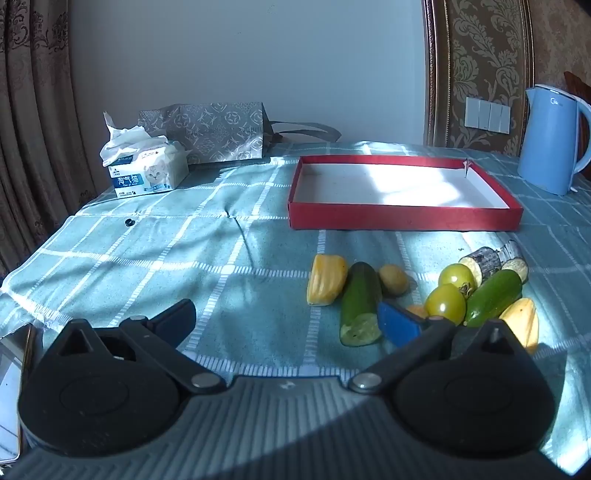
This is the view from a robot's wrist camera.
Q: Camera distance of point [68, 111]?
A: roughly 30.0 in
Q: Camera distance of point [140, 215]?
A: roughly 15.1 in
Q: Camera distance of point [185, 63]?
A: roughly 28.1 in
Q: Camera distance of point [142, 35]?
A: roughly 25.9 in
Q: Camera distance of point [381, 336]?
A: roughly 7.3 in
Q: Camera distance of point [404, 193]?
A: roughly 14.8 in
